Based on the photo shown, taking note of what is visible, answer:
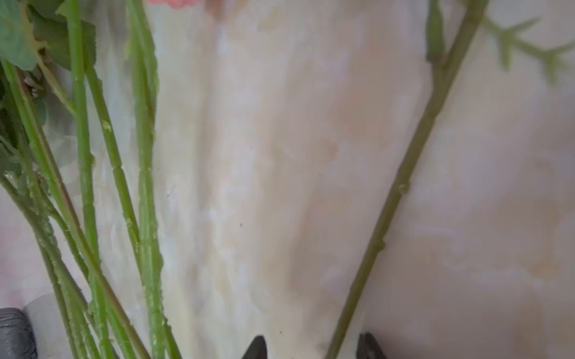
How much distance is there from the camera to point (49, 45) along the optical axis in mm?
150

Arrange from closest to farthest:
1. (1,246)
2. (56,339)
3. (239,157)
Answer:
(239,157) → (56,339) → (1,246)

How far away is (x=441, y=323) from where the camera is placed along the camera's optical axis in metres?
0.077

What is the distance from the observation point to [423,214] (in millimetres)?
79

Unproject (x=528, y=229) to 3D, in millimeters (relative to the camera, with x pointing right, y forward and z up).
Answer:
(62, 64, -12)

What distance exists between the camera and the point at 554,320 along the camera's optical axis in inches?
2.38

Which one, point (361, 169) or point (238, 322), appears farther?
point (238, 322)

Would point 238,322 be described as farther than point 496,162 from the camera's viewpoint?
Yes

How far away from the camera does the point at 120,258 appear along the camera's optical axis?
209 mm

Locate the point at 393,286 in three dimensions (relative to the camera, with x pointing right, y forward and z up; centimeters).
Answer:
(3.6, 8.6, -3.4)

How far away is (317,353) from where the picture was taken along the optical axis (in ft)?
0.347

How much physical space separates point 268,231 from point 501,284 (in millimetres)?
84

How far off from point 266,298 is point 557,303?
101mm

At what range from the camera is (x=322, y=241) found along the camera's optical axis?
0.102 m

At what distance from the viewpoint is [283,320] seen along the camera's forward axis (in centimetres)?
11.6

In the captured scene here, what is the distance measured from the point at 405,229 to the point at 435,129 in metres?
0.030

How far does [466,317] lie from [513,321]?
11 millimetres

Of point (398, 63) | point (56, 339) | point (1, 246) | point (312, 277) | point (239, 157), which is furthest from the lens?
point (1, 246)

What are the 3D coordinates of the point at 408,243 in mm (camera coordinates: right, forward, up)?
(39, 82, -19)

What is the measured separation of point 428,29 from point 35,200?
27.2 cm

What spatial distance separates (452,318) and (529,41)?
73 mm

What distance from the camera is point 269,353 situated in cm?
12.2

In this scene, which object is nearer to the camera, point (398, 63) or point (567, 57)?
point (567, 57)
